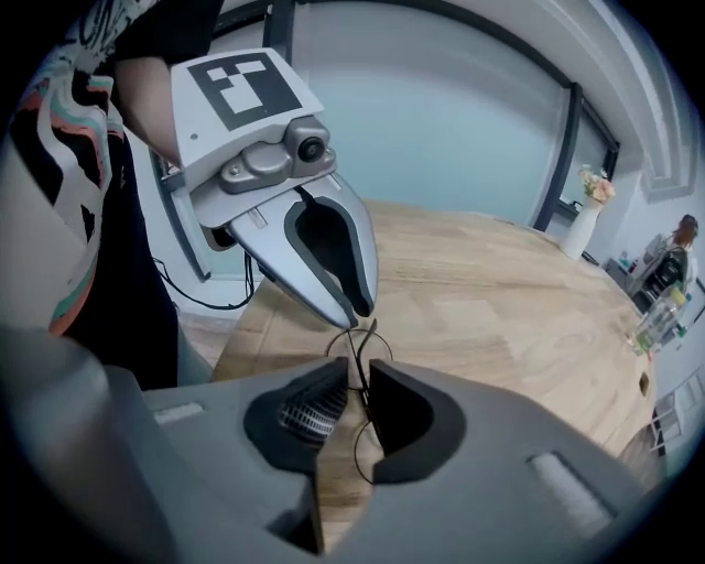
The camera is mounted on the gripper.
depth check: the spot at column 477, row 282 beyond the spot at column 282, row 206? Reply YES or NO.
YES.
depth check: the spot at column 220, row 242 beyond the spot at column 303, row 359? Reply YES or NO.
NO.
depth check: the spot at column 272, row 194 beyond the spot at column 271, row 283? Reply YES or NO.
NO.
How far off is the spot at column 392, row 266 from whoever took this picture? In inches, please. Digits only.
9.6
What is the Euclidean distance between the spot at column 282, row 206 and the spot at column 303, row 359? In inches, please. Digits only.
4.8
